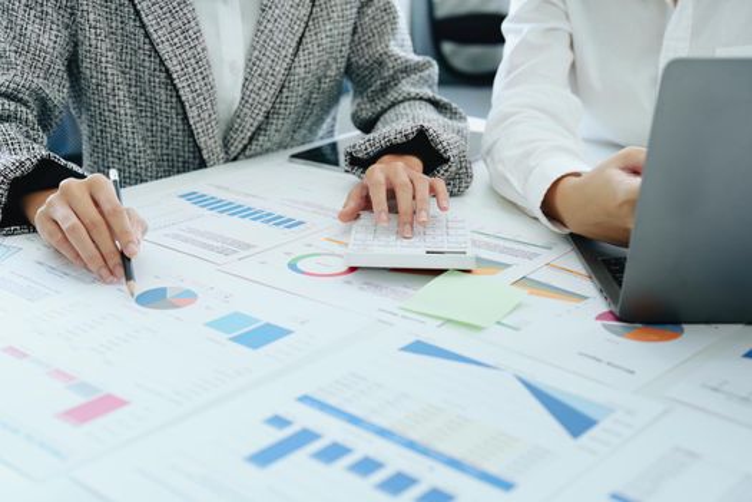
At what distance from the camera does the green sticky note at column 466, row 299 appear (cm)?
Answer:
Somewhere near 98.0 centimeters.
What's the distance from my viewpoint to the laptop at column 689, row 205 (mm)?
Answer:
Its depth is about 898 millimeters.
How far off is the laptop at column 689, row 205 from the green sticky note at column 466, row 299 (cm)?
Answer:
Best guess: 18.8 centimeters.
